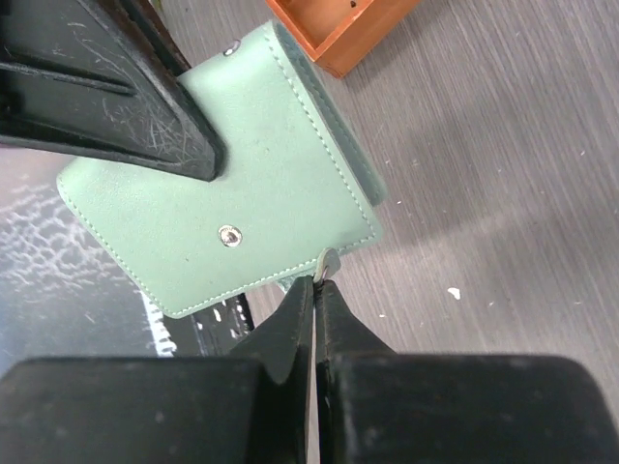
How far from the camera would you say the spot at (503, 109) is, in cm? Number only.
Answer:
29.8
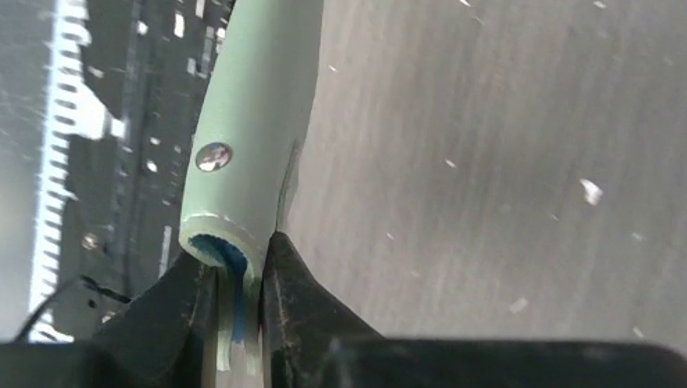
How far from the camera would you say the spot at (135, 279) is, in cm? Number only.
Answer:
38.1
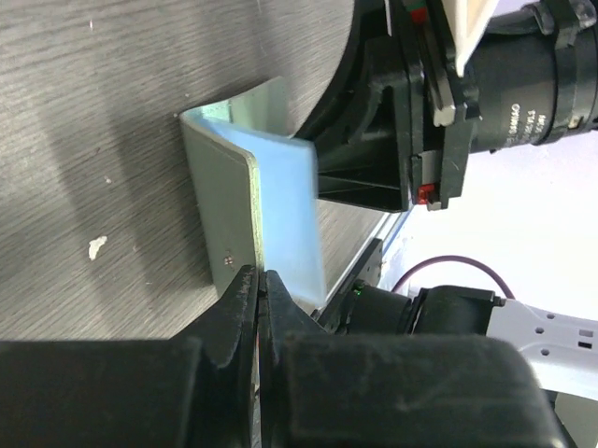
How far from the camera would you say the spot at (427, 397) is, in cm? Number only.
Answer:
3.2
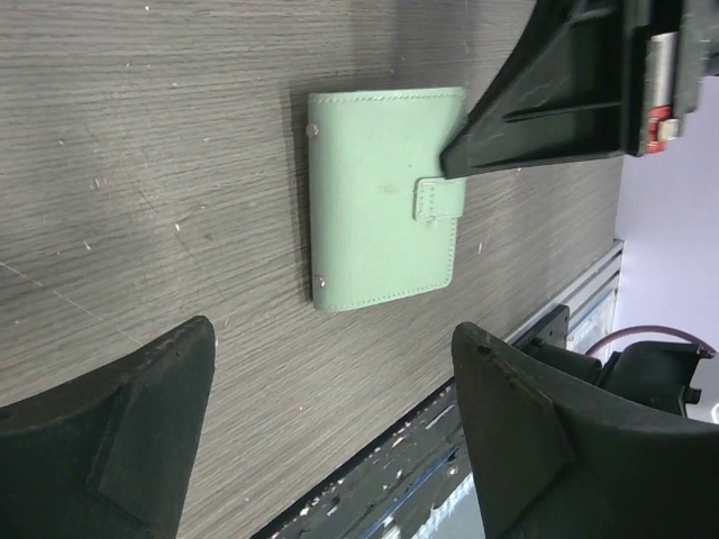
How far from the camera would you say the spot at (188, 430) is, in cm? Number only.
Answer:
12.3
